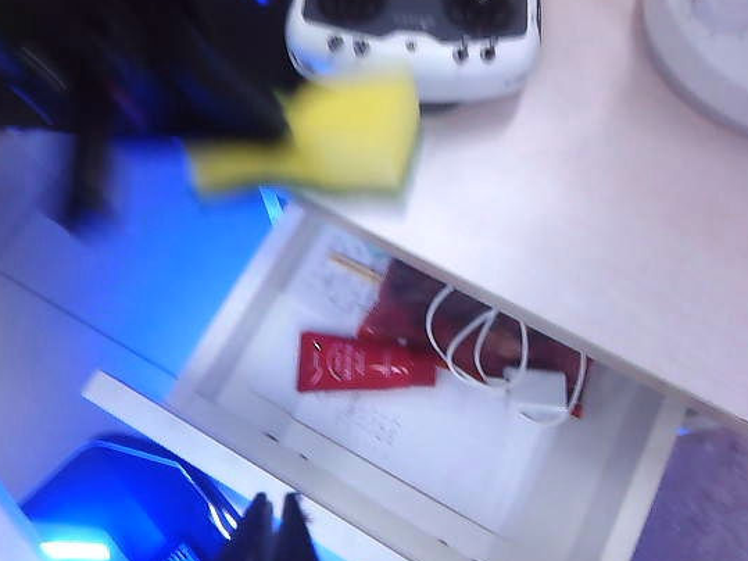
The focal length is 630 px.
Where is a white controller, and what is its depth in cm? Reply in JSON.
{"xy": [440, 0], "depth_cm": 43.3}
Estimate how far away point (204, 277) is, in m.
1.22
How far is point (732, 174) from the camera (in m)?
0.44
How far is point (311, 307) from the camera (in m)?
0.59
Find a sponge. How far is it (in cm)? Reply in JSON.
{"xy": [354, 129], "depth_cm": 27.6}
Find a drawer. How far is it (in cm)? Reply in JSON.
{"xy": [437, 490], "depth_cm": 53.5}
